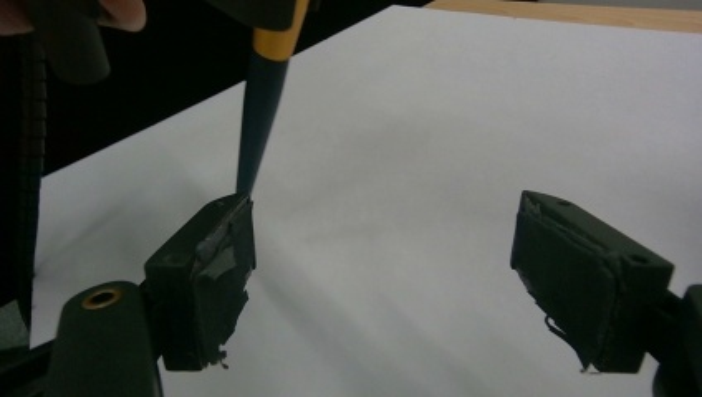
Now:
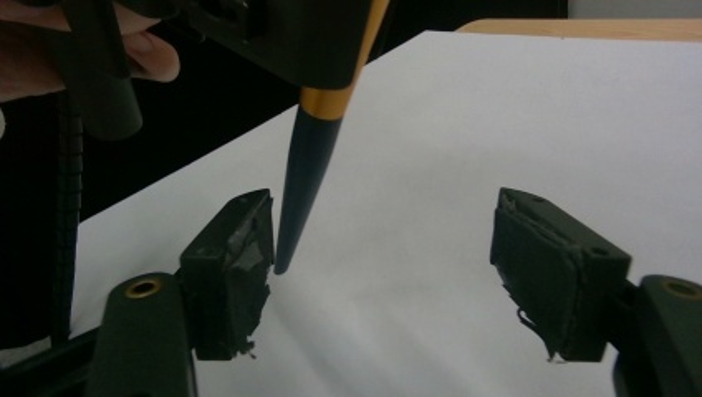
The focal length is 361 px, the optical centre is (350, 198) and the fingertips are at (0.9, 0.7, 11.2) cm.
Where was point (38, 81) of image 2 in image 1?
[7, 22]
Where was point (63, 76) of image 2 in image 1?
[32, 18]
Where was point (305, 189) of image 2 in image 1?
[259, 132]
